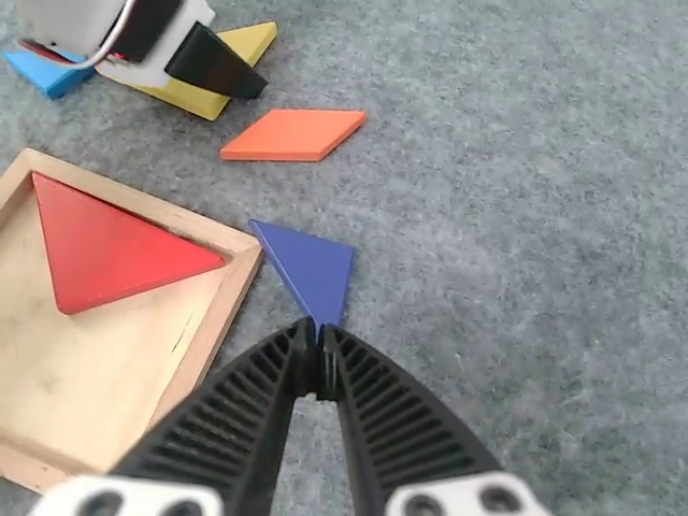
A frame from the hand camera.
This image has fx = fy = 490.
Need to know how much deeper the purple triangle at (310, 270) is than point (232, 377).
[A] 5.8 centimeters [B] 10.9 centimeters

[B] 10.9 centimeters

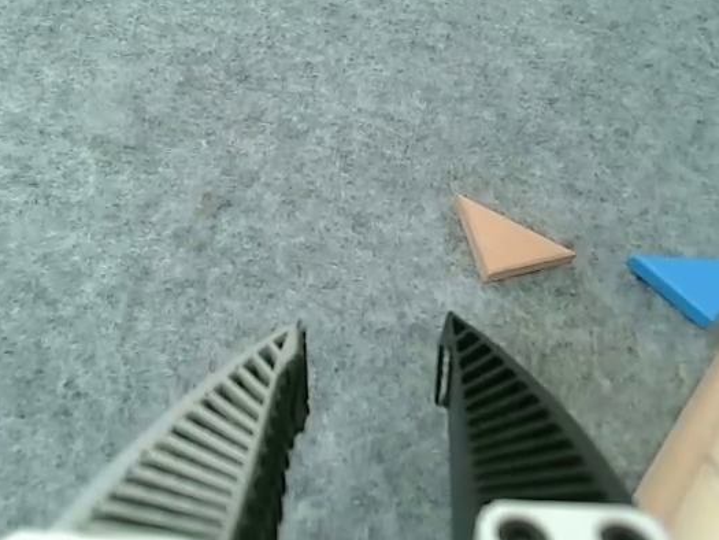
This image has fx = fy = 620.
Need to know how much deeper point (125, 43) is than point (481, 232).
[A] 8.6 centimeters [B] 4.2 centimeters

[B] 4.2 centimeters

